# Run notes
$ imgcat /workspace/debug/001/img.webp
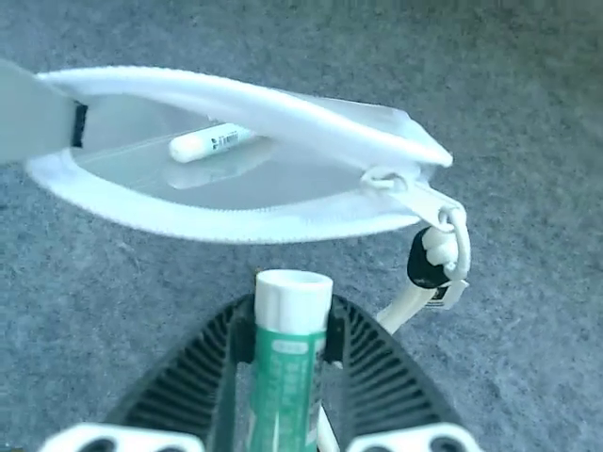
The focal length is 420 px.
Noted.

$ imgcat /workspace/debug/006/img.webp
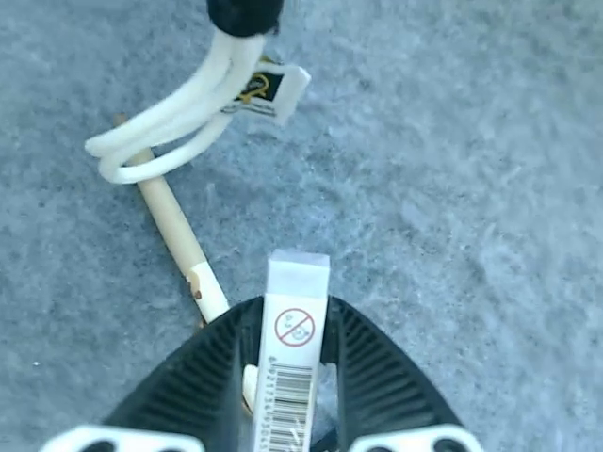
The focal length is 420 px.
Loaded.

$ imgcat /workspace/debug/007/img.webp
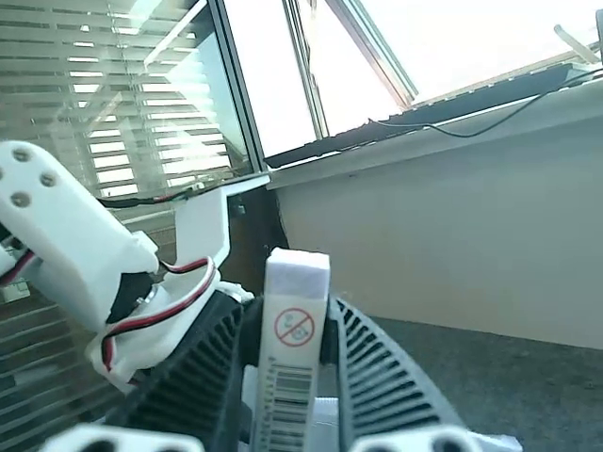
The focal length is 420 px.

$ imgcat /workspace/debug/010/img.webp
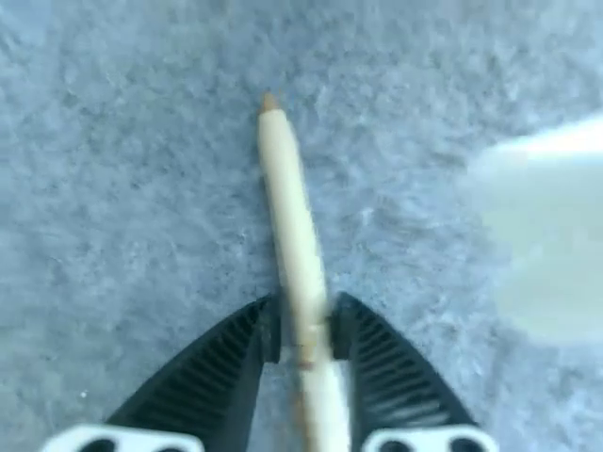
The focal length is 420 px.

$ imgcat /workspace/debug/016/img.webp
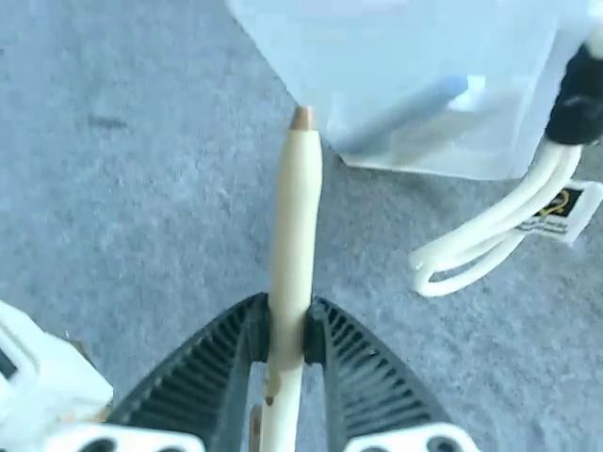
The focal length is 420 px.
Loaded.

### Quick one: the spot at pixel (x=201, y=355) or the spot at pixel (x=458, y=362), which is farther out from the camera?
The spot at pixel (x=458, y=362).

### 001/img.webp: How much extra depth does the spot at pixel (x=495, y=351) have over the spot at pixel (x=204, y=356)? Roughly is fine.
About 15 cm.

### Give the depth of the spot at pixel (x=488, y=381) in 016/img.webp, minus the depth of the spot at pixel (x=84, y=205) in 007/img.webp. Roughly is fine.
11 cm.

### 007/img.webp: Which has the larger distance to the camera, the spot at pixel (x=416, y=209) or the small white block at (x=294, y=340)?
The spot at pixel (x=416, y=209).

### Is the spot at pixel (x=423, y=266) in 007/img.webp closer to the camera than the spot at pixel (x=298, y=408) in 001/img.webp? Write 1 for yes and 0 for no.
0

